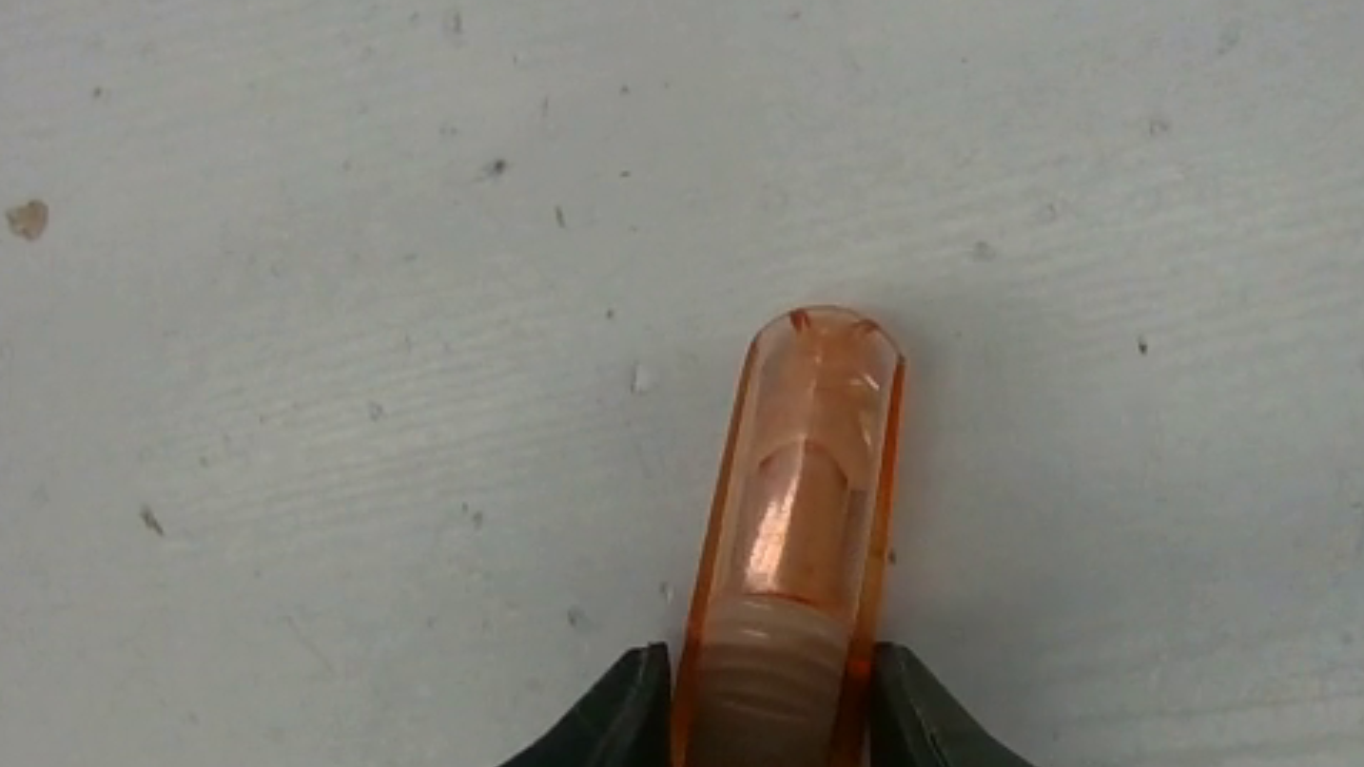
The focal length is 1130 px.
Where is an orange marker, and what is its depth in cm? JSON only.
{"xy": [771, 685], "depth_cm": 13.5}
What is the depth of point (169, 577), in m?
0.163
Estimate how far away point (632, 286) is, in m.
0.151
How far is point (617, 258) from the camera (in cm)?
15.1
